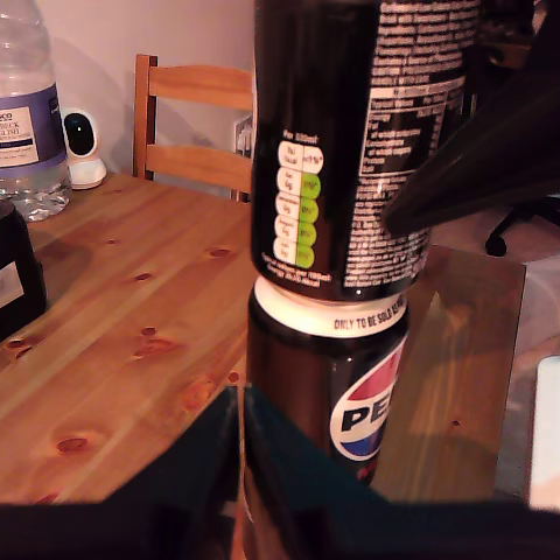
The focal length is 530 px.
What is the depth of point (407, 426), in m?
0.439
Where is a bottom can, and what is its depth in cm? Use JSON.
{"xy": [324, 358], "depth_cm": 19.0}
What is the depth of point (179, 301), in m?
0.585
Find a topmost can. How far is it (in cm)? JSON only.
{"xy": [361, 76], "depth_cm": 14.1}
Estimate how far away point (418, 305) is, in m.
0.584
